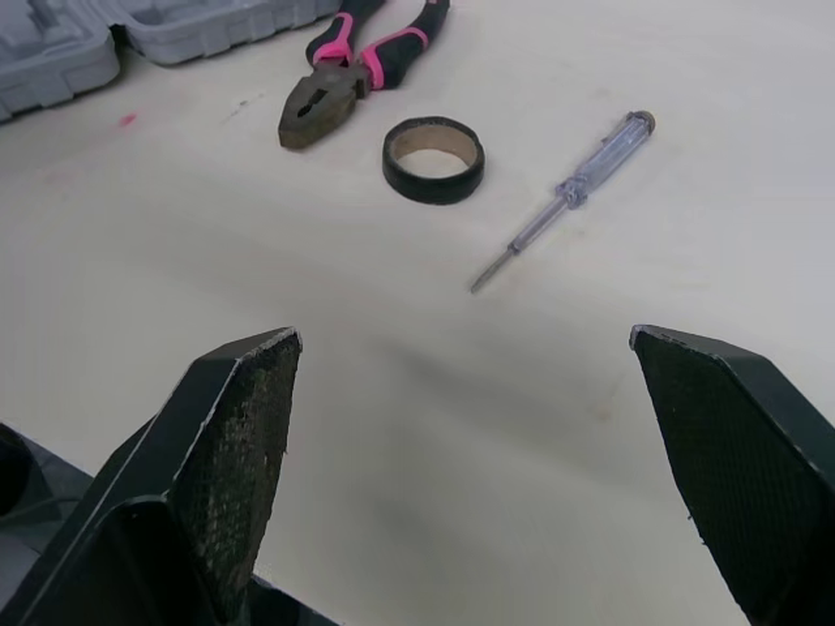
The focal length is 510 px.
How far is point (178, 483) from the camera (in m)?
0.056
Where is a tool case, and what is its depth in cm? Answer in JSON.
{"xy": [56, 42], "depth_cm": 24.0}
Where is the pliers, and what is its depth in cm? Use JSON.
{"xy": [322, 98], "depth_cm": 22.6}
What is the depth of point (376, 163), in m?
0.217
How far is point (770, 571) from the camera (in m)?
0.063
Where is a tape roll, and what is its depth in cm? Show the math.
Position in the image: (422, 133)
Edges: (382, 160), (484, 160)
Size in the image = 484 - 382 = 102 px
Physical size: about 4.1 cm
Depth = focal length * physical size / size in the image = 510 * 4.1 / 102 = 20.5 cm
